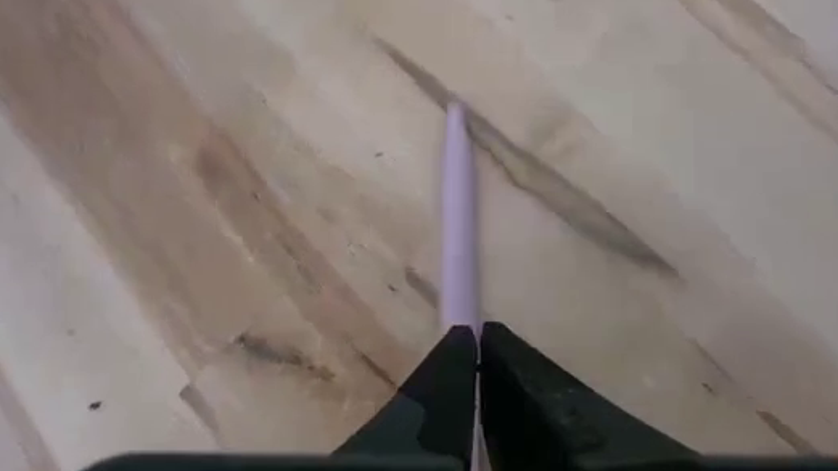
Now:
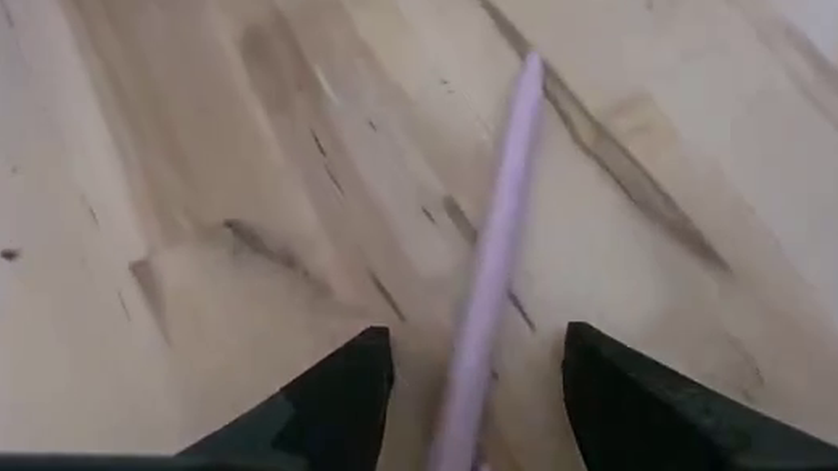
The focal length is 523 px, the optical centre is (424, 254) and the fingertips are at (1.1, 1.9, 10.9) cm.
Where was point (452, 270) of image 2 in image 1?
[425, 332]
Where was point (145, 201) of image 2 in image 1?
[173, 338]
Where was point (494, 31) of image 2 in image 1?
[412, 86]
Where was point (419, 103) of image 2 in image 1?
[359, 180]
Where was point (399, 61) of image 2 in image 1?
[333, 144]
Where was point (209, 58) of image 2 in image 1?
[177, 191]
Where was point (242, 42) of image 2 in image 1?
[197, 167]
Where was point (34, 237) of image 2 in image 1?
[106, 385]
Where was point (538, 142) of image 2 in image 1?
[475, 190]
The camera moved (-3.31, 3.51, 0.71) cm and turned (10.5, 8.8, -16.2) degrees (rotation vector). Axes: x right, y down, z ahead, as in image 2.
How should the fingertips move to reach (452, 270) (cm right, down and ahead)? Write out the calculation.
Same point in image 1: (425, 332)
Lens distortion: small
Corrected for the turn = (425, 332) rotated by (-10.5, -8.8, 16.2) degrees = (306, 420)
Parallax in y = 420 - 270 = 150 px
Pixels from centre = 420 - 254 = 166 px
Depth = (focal length * move down - pixels from centre * move ahead) / parallax = (523 * 3.51 - 166 * 0.71) / 150 = (1835.73 - 117.86) / 150 = 1717.87 / 150 = 11.5 cm
Right of the camera = (x - centre x) * depth / focal length = (452 - 424) * 11.5 / 523 = 0.6 cm
Down from the camera = (y - centre y) * depth / focal length = (270 - 254) * 11.5 / 523 = 0.4 cm
From the fingertips = (right, down, depth) - fingertips = (0.6, 0.4, 11.5) - (1.1, 1.9, 10.9) = (-0.5, -1.5, 0.6) cm
Would the fingertips close on that exact spot? maybe
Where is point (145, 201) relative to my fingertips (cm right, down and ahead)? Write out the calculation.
Same point in image 1: (173, 338)
Lens distortion: small
Corrected for the turn = (173, 338) rotated by (-10.5, -8.8, 16.2) degrees = (24, 355)
Parallax in y = 355 - 201 = 154 px
Pixels from centre = 355 - 254 = 101 px
Depth = (focal length * move down - pixels from centre * move ahead) / parallax = (523 * 3.51 - 101 * 0.71) / 154 = (1835.73 - 71.71) / 154 = 1764.02 / 154 = 11.5 cm
Right of the camera = (x - centre x) * depth / focal length = (145 - 424) * 11.5 / 523 = -6.1 cm
Down from the camera = (y - centre y) * depth / focal length = (201 - 254) * 11.5 / 523 = -1.2 cm
From the fingertips = (right, down, depth) - fingertips = (-6.1, -1.2, 11.5) - (1.1, 1.9, 10.9) = (-7.2, -3.1, 0.6) cm
Would the fingertips close on that exact spot? no
